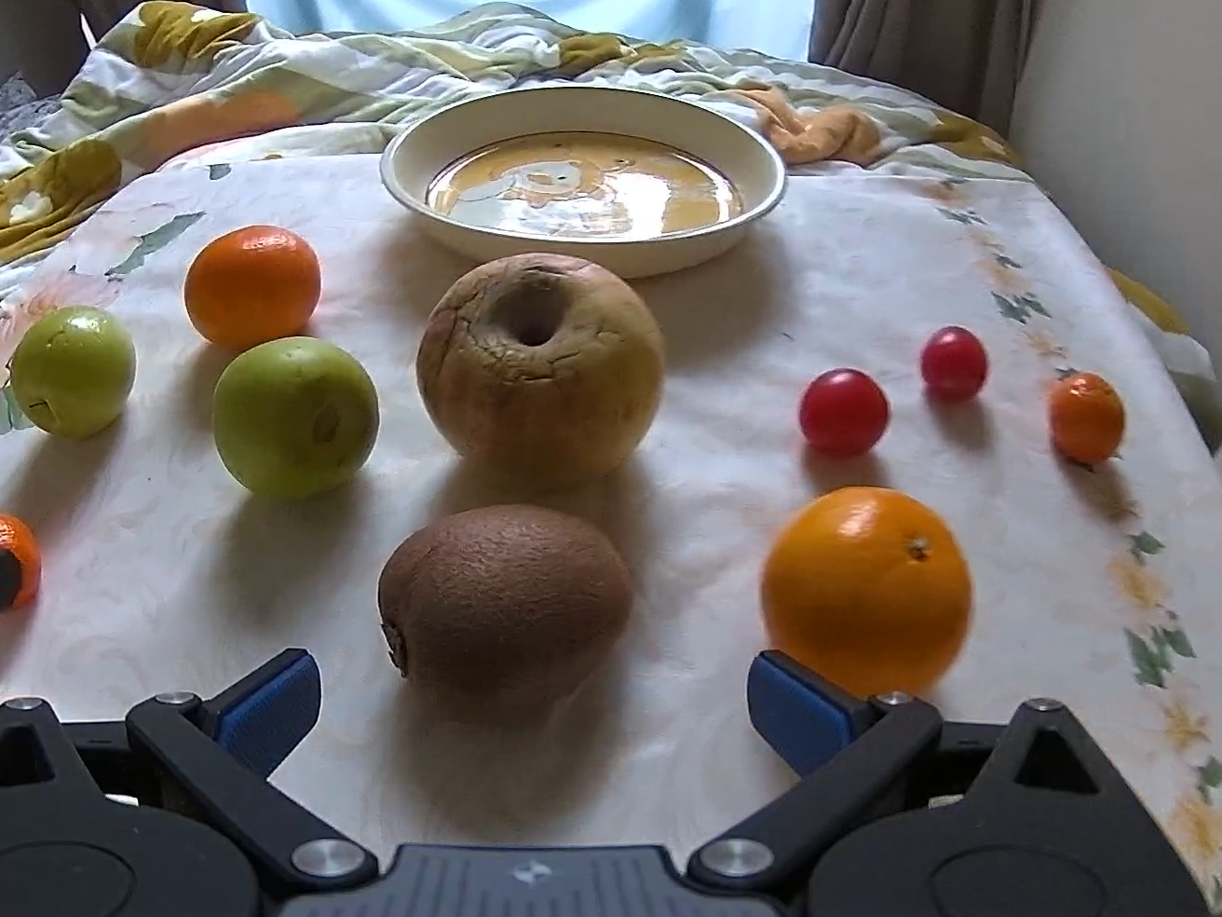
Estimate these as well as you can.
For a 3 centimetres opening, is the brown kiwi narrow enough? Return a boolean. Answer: False
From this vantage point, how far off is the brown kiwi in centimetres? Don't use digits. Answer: Fifteen centimetres
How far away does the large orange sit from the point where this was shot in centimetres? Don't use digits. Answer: Fourteen centimetres
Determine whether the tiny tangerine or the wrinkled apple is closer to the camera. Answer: The wrinkled apple
